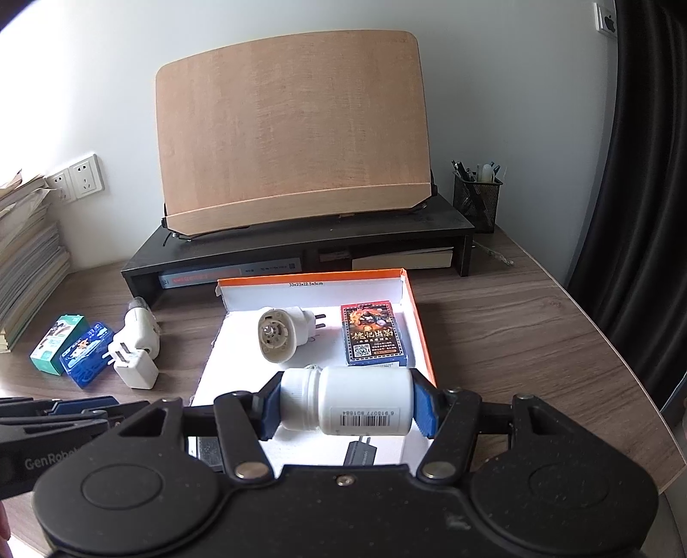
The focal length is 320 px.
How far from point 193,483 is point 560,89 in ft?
2.576

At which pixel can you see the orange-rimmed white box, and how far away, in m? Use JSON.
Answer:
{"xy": [309, 279], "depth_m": 0.371}

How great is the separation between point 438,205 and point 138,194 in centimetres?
55.5

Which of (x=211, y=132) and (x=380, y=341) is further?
(x=211, y=132)

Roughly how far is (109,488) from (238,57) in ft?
1.594

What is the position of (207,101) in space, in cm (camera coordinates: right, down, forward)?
(-19.3, -27.8, 35.4)

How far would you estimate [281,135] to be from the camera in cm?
38.5

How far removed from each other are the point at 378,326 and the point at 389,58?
1.201 feet

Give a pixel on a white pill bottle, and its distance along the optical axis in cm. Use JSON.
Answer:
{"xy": [365, 405], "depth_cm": 11.2}

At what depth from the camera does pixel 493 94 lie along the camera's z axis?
18.20 inches

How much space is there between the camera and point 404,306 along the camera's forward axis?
356mm

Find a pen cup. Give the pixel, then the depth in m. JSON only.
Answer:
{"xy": [476, 197], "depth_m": 0.505}

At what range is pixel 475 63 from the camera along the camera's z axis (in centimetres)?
42.7

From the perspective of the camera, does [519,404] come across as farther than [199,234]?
No

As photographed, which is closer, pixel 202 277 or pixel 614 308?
pixel 202 277

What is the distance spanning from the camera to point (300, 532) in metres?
0.042

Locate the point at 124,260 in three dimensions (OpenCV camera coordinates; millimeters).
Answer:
(-485, -88, 577)

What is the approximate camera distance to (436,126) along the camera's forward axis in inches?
19.74

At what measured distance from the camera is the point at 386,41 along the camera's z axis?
33.8cm

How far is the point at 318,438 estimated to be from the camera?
0.819ft
